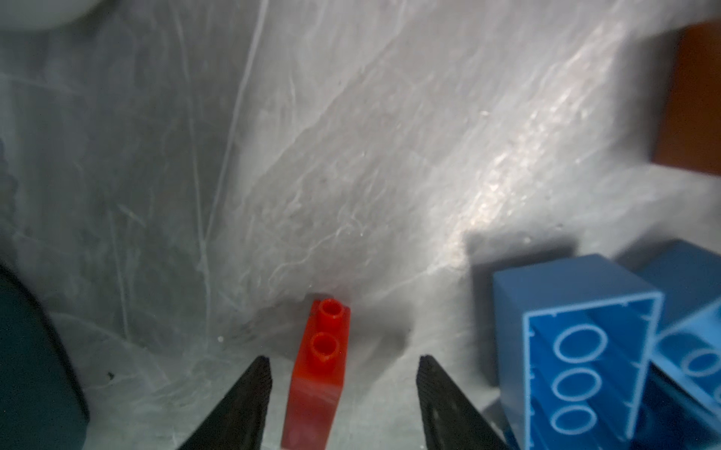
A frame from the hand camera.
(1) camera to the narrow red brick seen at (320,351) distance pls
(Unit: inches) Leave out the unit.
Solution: 3.3
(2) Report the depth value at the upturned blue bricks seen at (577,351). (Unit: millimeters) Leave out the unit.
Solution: 75
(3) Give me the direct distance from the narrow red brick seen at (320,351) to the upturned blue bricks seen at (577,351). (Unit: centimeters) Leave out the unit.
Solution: 7.9
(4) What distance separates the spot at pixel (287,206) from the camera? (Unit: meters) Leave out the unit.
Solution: 0.087
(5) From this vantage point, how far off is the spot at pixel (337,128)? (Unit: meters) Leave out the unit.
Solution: 0.076
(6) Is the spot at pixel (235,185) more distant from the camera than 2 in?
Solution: Yes.
